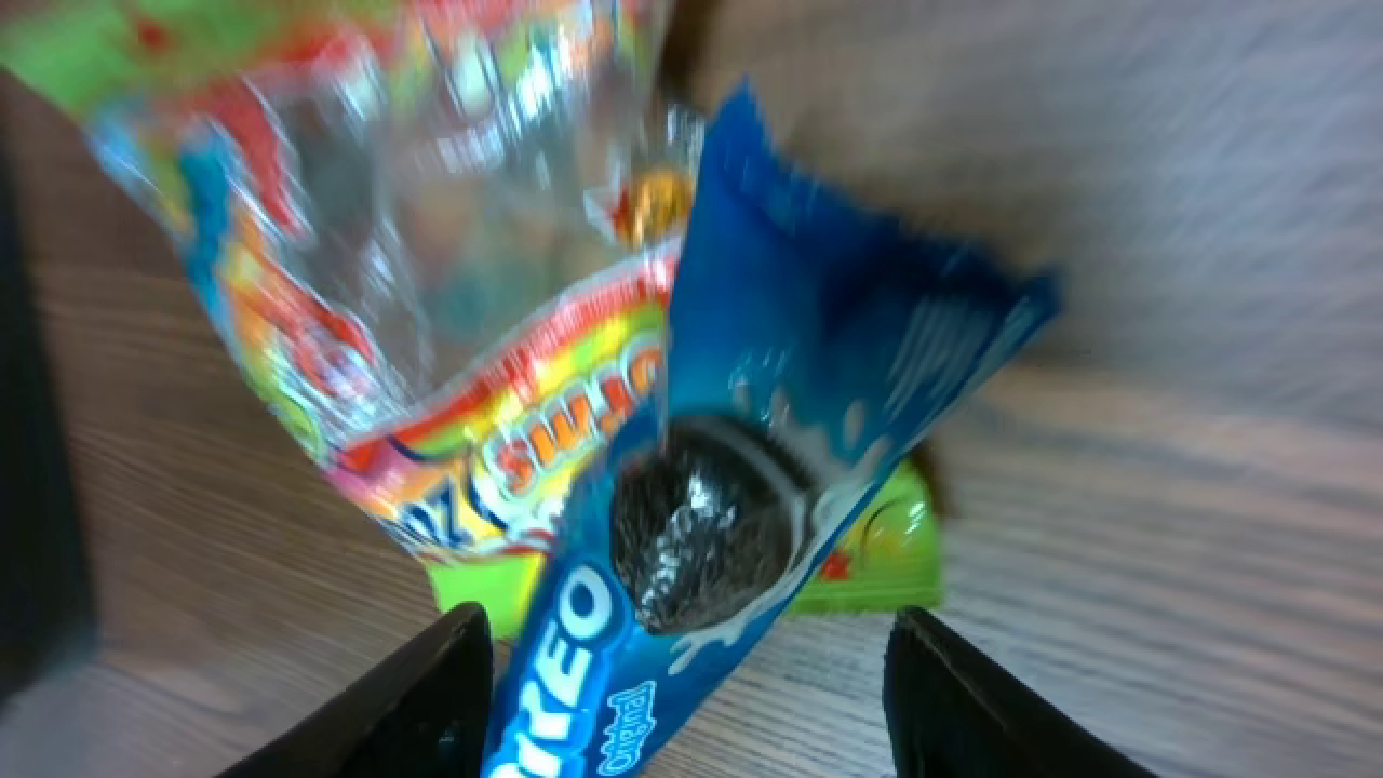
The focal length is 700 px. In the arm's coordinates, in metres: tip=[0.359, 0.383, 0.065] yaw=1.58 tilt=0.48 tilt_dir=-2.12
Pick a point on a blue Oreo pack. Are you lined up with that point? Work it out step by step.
Blue Oreo pack: pixel (714, 539)
Where the gripper would land: (742, 575)
Offset right in the image ≈ -0.004 m
Offset up in the image ≈ 0.007 m
Image right, in the arm's axes = (cos(yaw), sin(yaw)) = (cos(1.58), sin(1.58)) = (-0.009, 1.000)
Image up, in the arm's axes = (-sin(yaw), cos(yaw)) = (-1.000, -0.009)
Move = offset right · image right + offset up · image up = -0.004 · (-0.009, 1.000) + 0.007 · (-1.000, -0.009) = (-0.007, -0.004) m
Target = tip + move = (0.359, 0.383) + (-0.007, -0.004) = (0.352, 0.379) m
Distance to move = √((-0.007)² + (-0.004)²) = 0.008 m
Lined up (within 0.02 m)? 0.008 < 0.02, so yes
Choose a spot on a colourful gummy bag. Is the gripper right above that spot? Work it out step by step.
Colourful gummy bag: pixel (452, 282)
Where the gripper would land: (742, 575)
Offset right in the image ≈ -0.059 m
Offset up in the image ≈ 0.048 m
Image right, in the arm's axes = (cos(yaw), sin(yaw)) = (cos(1.58), sin(1.58)) = (-0.009, 1.000)
Image up, in the arm's axes = (-sin(yaw), cos(yaw)) = (-1.000, -0.009)
Move = offset right · image right + offset up · image up = -0.059 · (-0.009, 1.000) + 0.048 · (-1.000, -0.009) = (-0.047, -0.059) m
Target = tip + move = (0.359, 0.383) + (-0.047, -0.059) = (0.312, 0.324) m
Distance to move = √((-0.047)² + (-0.059)²) = 0.075 m
Lined up (within 0.02 m)? 0.075 ≥ 0.02, so no
